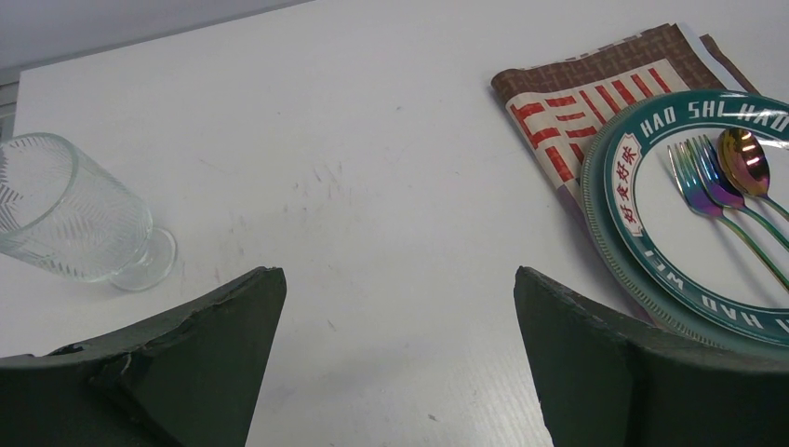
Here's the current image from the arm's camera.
(1) Relative to the spoon located at (741, 153), which way, left or right in the camera view, is the gripper's sideways misalignment?
Solution: left
(2) If this photo were printed as a transparency, would the spoon located at (741, 153) appear on the left or right when viewed face-down?
Solution: left
(3) If you stood in front of the camera, facing it, which way, left or right, would you turn your head to look straight at the plate located at (694, 256)?
Solution: left
